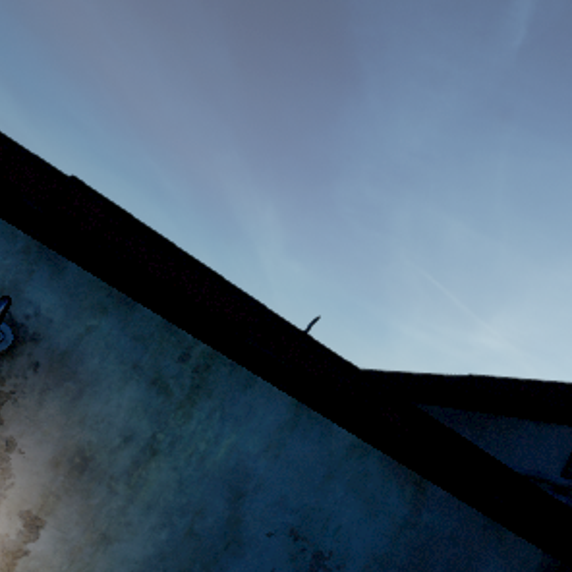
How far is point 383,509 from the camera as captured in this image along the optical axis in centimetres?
283

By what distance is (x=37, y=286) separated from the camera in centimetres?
243

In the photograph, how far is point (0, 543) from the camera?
7.44 ft

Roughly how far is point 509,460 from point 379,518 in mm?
1563

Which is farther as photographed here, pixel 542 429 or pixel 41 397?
pixel 542 429

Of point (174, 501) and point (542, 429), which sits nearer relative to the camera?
point (174, 501)

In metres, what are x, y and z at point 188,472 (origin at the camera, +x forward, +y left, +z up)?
(2.54, 0.41, -0.81)

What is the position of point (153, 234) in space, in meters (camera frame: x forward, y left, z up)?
(2.51, 0.53, 0.18)

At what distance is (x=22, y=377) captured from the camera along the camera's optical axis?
7.76ft

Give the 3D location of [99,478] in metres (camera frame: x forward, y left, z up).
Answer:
(2.42, 0.75, -0.79)

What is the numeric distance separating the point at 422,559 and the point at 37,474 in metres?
1.83

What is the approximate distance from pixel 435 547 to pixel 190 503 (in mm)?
1270

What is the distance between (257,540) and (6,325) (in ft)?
4.50

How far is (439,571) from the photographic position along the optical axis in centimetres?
290

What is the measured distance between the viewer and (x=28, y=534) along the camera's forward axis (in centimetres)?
230

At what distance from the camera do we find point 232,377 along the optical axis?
2.65 metres

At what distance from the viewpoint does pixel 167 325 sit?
2580mm

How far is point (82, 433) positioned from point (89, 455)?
0.09m

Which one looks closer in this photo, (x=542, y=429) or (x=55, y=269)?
(x=55, y=269)

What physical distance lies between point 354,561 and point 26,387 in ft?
5.42

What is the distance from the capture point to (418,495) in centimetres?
290
